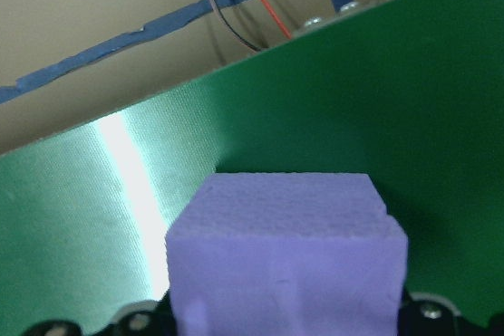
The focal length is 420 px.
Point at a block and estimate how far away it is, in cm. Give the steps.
Pixel: (276, 254)
Edge pixels: (168, 254), (406, 254)
Apparent size = 406 - 168 = 238 px
Real size ≈ 6.2 cm
Depth = focal length · real size / apparent size = 420 · 6.2 / 238 = 10.9 cm
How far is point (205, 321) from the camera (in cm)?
11.4
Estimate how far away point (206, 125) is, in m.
0.161
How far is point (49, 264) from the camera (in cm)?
18.0
